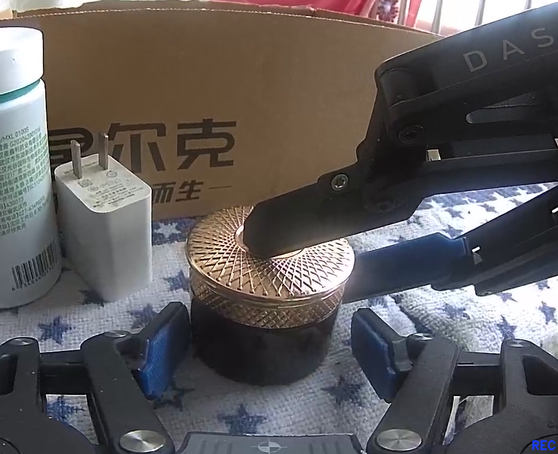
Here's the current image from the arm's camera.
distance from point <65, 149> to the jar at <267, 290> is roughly 122mm
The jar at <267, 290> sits 124mm from the camera.
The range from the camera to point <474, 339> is 185mm.
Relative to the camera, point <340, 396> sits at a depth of 150mm.
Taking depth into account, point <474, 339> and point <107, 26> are 215mm apart.
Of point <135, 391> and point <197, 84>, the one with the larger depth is point <197, 84>.
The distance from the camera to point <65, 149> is 179mm.
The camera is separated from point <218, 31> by 172mm.
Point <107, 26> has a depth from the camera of 155mm.
